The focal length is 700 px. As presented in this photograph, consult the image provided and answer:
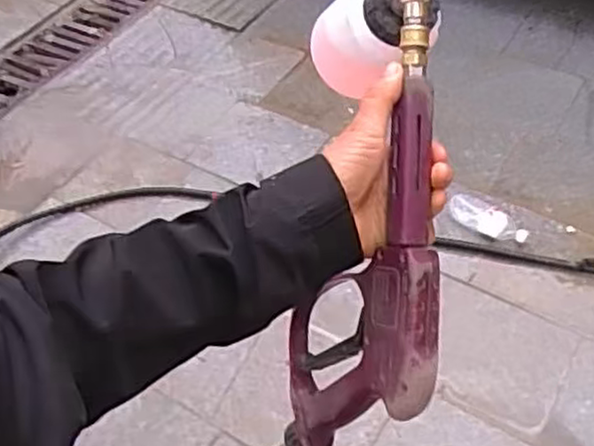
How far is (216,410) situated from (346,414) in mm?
1143

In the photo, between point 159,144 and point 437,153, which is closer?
point 437,153

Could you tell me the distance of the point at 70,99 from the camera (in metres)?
2.440

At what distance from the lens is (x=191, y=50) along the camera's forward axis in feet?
8.504

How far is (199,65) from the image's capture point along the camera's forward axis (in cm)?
255.2

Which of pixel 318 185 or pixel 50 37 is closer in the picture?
pixel 318 185

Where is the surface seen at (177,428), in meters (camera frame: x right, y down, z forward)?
(-0.261, 0.458, 1.678)

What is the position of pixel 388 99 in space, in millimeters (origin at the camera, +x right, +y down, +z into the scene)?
(70, -94, 522)

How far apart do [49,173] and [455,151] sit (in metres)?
1.255

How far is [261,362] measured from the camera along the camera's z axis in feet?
5.615

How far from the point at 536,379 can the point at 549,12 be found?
1.438 m

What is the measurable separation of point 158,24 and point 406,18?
2281mm

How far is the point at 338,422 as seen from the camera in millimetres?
607

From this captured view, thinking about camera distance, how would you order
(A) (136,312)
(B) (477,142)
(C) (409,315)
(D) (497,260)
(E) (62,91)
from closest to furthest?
(A) (136,312)
(C) (409,315)
(D) (497,260)
(B) (477,142)
(E) (62,91)

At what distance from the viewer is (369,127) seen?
1.692ft

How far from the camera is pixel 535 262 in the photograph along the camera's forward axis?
6.028 feet

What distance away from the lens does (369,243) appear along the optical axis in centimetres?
53.8

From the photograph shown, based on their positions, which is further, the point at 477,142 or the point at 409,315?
the point at 477,142

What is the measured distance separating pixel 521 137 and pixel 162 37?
1369 millimetres

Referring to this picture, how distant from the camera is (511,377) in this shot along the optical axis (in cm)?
165.1

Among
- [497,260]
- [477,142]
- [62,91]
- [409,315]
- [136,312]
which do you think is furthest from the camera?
[62,91]

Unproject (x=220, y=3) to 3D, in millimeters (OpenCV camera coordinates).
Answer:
(-298, -868, 2737)

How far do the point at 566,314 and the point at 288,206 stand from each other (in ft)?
4.772
